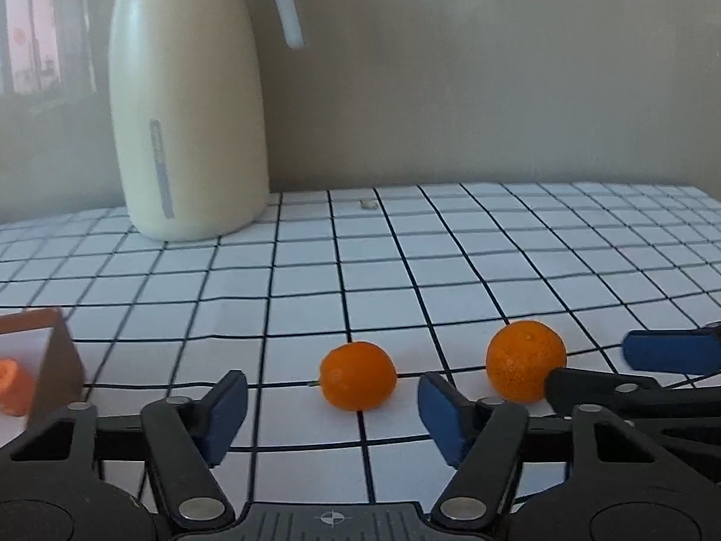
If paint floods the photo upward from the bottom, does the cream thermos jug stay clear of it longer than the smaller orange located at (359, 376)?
yes
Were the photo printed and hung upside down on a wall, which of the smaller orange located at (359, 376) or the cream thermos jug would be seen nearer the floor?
the cream thermos jug
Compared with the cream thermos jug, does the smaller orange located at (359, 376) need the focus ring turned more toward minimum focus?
yes
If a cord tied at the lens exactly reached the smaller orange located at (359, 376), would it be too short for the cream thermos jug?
yes
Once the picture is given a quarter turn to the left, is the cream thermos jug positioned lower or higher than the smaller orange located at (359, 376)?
lower
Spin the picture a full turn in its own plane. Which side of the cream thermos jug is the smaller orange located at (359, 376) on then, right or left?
right
